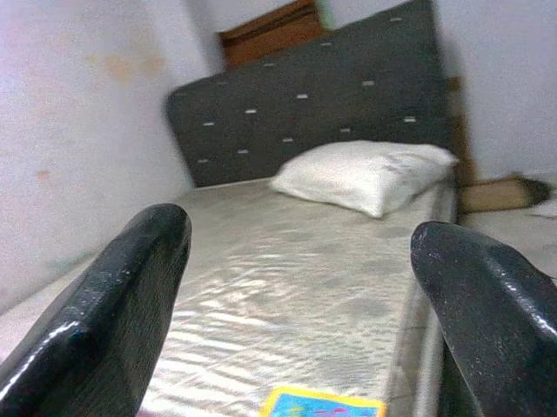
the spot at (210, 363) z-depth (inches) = 25.3
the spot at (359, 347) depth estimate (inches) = 23.1
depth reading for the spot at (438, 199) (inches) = 39.7
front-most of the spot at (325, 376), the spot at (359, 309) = spot at (325, 376)
